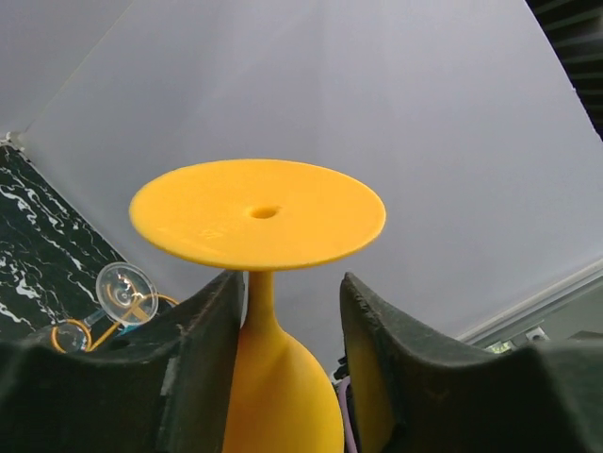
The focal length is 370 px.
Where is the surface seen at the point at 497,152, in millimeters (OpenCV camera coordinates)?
(398, -149, 717)

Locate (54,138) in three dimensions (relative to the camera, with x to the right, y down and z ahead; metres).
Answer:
(-0.564, -0.212, 0.856)

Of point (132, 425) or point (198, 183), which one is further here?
point (198, 183)

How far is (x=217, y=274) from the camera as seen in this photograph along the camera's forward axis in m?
0.911

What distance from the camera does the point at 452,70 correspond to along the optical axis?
2.213 ft

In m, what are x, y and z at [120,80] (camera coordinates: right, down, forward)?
(-0.375, -0.318, 0.786)

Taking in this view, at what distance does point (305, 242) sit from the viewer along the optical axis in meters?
0.114

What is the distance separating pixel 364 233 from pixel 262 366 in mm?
64

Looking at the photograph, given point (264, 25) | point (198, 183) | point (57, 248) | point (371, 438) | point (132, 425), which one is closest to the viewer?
point (132, 425)

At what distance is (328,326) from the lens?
0.903m

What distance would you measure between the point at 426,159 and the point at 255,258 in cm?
70.5

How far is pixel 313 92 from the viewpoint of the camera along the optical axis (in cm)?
72.3

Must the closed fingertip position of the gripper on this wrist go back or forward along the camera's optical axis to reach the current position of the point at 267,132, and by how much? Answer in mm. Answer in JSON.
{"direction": "forward", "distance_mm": 614}

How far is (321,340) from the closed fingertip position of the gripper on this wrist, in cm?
81.7

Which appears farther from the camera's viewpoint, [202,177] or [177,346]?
[202,177]

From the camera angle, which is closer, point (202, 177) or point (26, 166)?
point (202, 177)

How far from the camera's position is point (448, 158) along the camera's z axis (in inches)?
28.82

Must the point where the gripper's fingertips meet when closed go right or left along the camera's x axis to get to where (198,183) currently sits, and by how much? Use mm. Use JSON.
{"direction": "left", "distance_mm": 37}

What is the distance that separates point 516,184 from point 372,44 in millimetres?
396

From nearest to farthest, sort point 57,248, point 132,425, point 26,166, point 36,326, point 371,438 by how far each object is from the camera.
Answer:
point 132,425, point 371,438, point 36,326, point 57,248, point 26,166

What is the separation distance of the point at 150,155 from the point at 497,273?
81.5cm

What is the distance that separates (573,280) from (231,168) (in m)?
0.896

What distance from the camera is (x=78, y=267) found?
760 mm

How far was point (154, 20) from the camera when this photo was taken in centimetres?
73.3

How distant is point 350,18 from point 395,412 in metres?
0.736

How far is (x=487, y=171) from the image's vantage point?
2.403 feet

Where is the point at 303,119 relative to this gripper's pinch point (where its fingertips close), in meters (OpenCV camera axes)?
(0.020, -0.239, 0.593)
